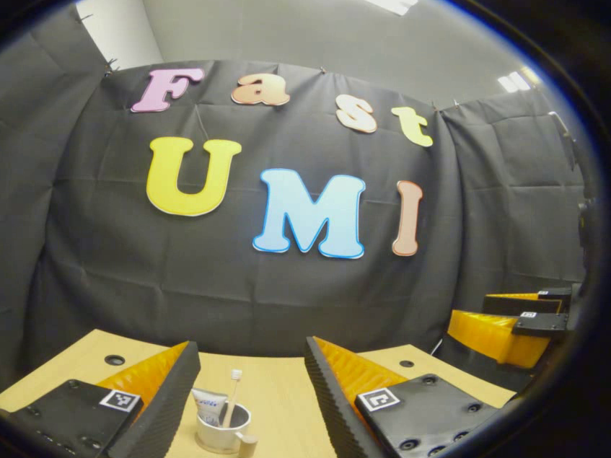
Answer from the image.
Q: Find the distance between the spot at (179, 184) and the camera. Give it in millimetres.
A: about 780 millimetres
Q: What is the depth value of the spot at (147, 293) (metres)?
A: about 0.65 metres
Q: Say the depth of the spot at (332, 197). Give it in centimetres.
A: about 93 centimetres
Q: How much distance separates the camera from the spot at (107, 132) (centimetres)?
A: about 69 centimetres
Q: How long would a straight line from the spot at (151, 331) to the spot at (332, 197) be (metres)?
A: about 0.93 metres
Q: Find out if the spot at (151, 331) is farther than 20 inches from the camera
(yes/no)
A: yes
